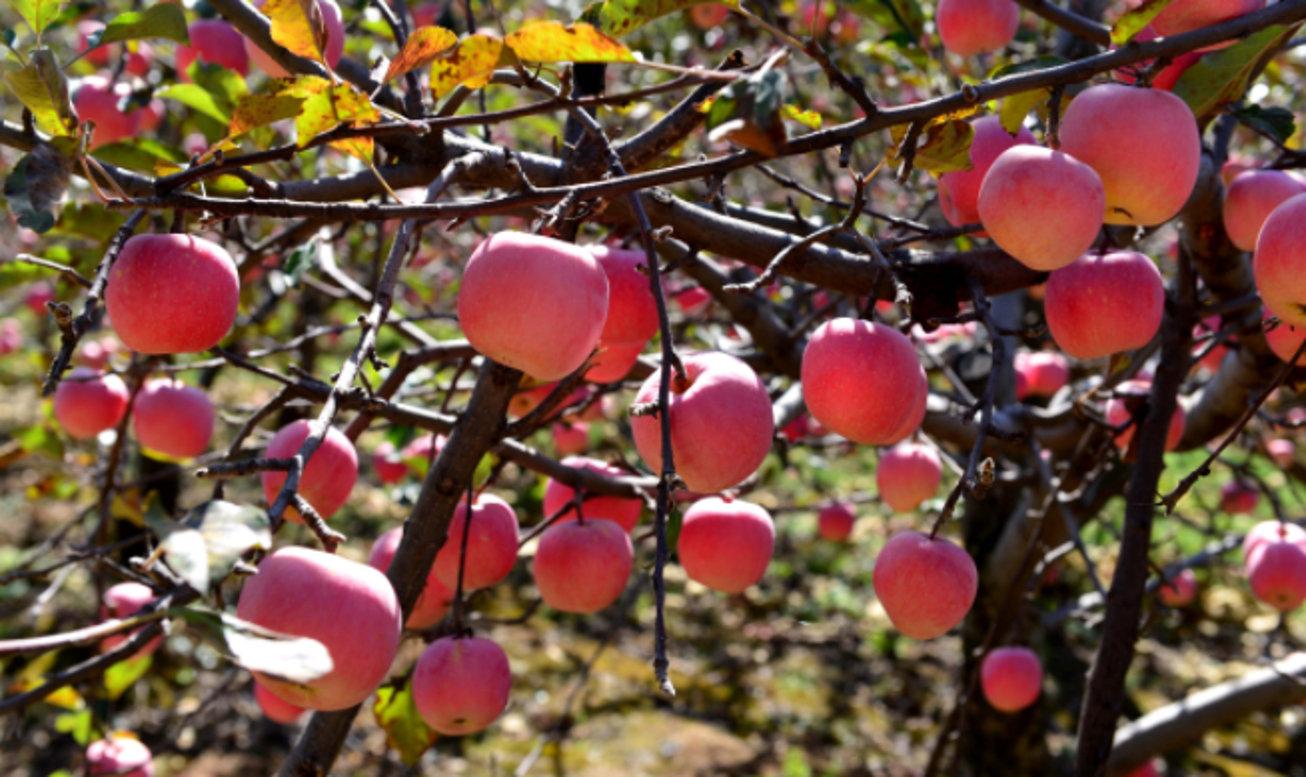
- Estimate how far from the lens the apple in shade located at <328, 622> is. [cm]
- Around 64.6 cm.
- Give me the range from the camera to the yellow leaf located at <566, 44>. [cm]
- Around 64.6 cm.
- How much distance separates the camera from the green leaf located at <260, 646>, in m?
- Around 0.523 m.
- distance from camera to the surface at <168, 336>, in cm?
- Around 77.2 cm.
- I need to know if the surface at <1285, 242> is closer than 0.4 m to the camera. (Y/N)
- N.
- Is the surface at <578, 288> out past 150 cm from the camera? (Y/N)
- N.
